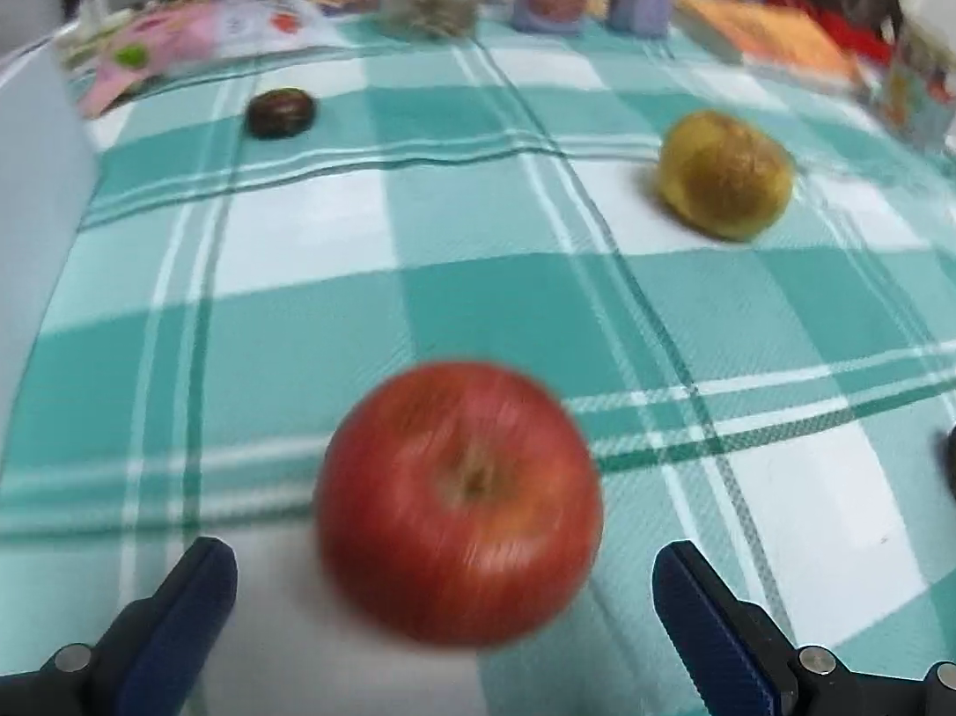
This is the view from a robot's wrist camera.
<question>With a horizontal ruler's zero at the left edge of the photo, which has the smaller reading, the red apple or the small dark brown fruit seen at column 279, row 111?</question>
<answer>The small dark brown fruit.</answer>
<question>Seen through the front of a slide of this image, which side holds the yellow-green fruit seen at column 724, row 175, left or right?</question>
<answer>Right.</answer>
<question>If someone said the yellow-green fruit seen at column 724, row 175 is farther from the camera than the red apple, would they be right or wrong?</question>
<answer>Right.</answer>
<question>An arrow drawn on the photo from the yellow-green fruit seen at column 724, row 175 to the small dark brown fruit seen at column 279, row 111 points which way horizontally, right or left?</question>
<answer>Left.</answer>
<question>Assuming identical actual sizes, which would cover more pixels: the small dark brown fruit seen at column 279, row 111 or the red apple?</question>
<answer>The red apple.</answer>
